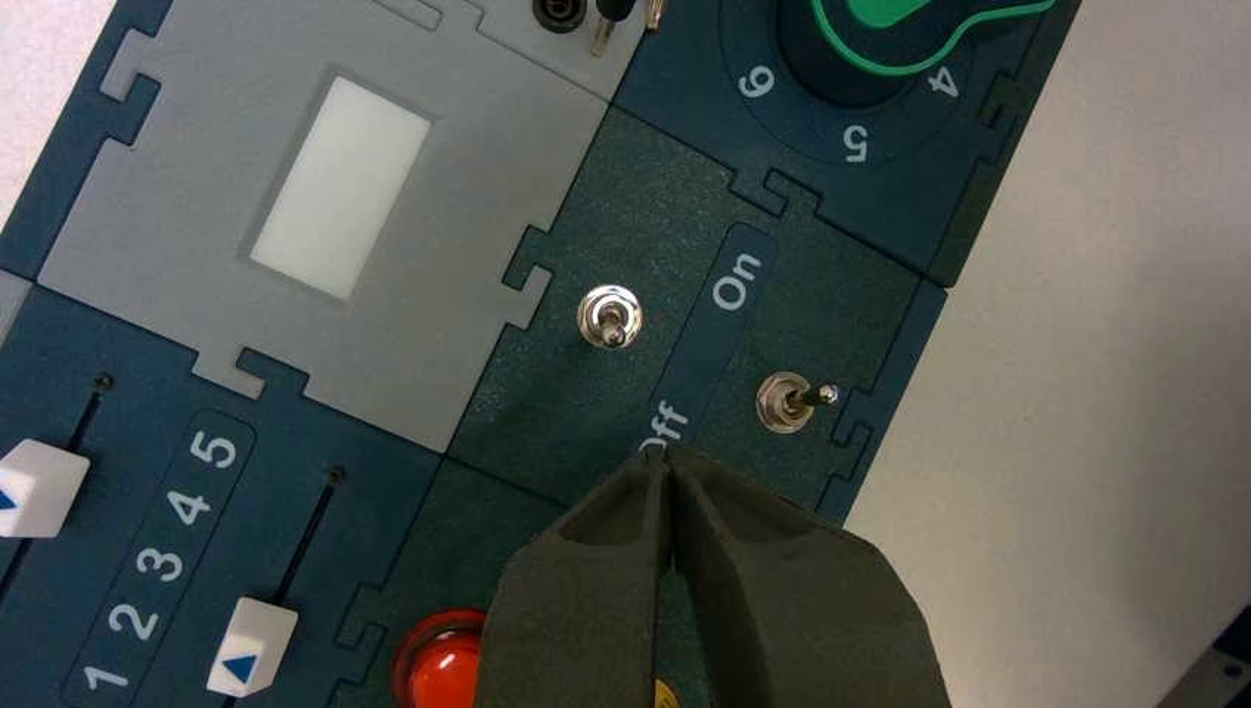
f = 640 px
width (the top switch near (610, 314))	1.7 centimeters
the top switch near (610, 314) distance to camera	16.6 centimeters
